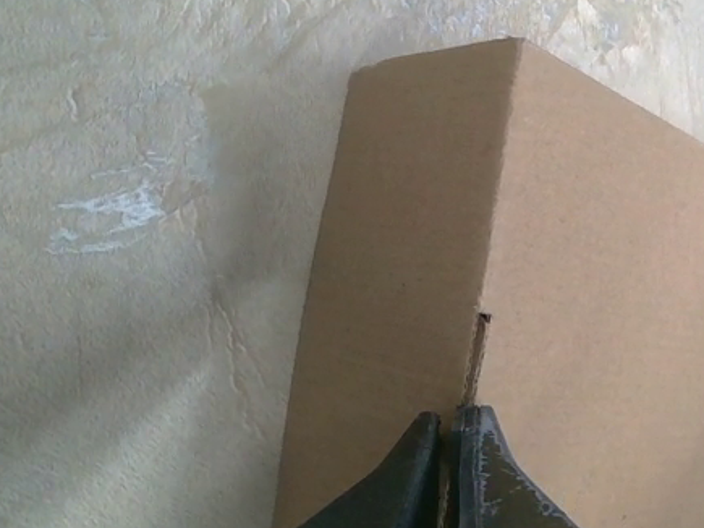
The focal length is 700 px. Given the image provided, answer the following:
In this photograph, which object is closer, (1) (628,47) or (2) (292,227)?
(2) (292,227)

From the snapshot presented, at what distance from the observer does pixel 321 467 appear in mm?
178

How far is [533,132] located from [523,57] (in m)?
0.016

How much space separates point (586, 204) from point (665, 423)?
0.076 m

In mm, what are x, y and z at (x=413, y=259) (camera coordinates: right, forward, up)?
(15, 163, 1)

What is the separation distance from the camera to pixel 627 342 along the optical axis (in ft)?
0.572

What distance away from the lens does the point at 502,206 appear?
0.146 m

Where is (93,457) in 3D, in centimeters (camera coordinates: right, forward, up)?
(-5.7, 16.8, -4.4)

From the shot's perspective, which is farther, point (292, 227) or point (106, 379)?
point (292, 227)

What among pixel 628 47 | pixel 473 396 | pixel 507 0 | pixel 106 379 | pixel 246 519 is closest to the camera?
pixel 473 396

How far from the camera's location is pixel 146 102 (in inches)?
6.64

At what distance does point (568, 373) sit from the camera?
16.2 centimetres

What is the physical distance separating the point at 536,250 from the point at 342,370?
0.192 ft

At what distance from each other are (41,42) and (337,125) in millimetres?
70

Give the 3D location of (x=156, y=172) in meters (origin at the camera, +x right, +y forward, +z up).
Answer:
(-0.043, 0.171, 0.020)

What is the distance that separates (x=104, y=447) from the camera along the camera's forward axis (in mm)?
169

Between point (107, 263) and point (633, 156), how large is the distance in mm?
127

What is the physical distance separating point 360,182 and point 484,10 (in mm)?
81

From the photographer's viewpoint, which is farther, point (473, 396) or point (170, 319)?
point (170, 319)

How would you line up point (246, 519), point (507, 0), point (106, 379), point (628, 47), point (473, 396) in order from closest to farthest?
point (473, 396), point (106, 379), point (246, 519), point (507, 0), point (628, 47)

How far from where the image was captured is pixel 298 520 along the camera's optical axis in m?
0.184

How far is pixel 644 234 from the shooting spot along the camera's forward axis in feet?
0.571

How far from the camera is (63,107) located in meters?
0.160
